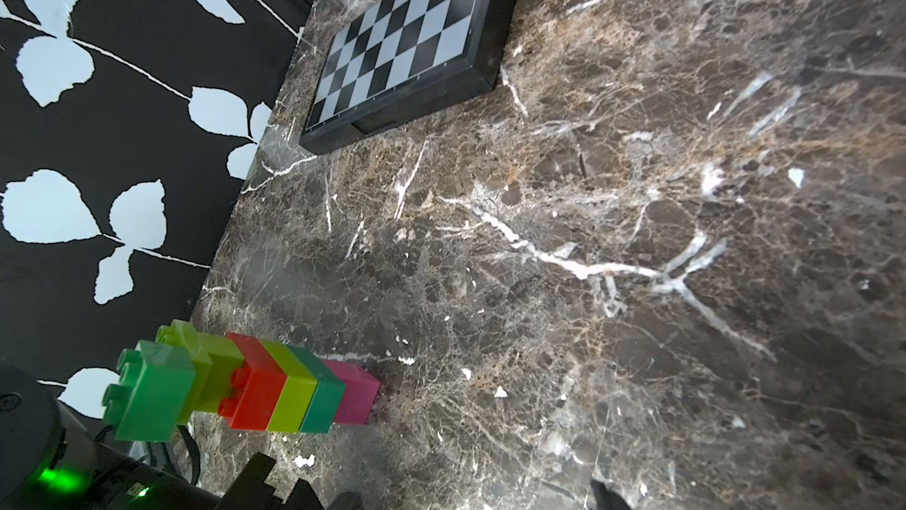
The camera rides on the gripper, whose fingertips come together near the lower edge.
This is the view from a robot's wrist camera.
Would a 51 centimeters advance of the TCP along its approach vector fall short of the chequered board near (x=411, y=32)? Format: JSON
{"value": false}
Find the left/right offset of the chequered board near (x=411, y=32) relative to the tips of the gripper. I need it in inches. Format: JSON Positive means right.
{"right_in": -2.3}
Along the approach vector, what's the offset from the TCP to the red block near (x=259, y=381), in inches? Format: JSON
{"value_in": 4.1}
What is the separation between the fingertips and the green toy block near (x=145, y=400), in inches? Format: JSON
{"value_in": 6.1}
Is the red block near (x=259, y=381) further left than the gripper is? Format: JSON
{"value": true}
